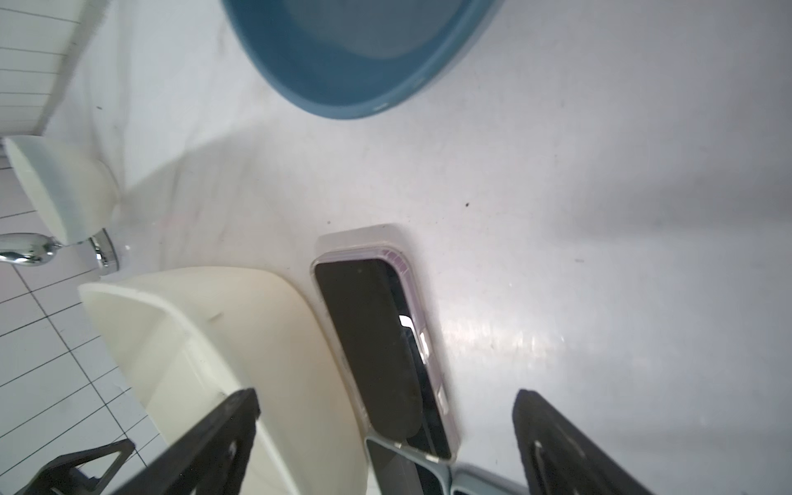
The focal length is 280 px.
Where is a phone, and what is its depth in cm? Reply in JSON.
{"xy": [364, 277], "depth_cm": 16.9}
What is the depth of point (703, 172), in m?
0.087
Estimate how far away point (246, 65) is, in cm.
16.9
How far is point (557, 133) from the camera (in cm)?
10.3
